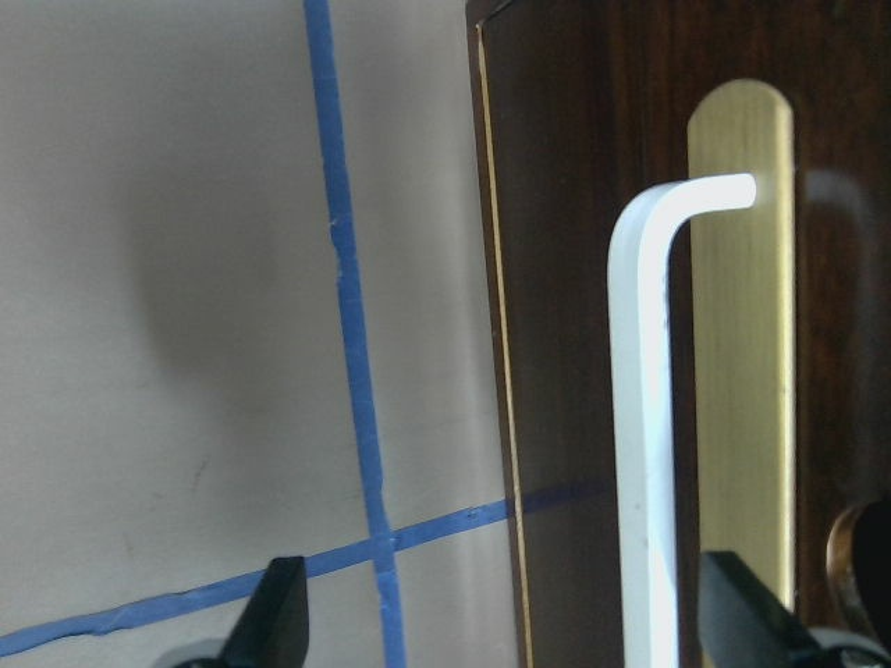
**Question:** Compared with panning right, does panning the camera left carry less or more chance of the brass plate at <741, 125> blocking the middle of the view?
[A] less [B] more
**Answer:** A

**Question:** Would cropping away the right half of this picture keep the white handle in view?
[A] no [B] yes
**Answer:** A

